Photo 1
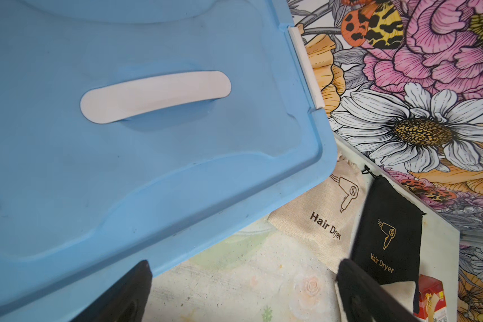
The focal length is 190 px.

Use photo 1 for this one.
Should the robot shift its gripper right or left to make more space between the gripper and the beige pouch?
left
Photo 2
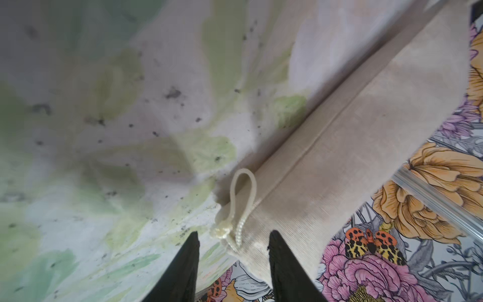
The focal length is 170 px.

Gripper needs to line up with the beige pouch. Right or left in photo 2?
right
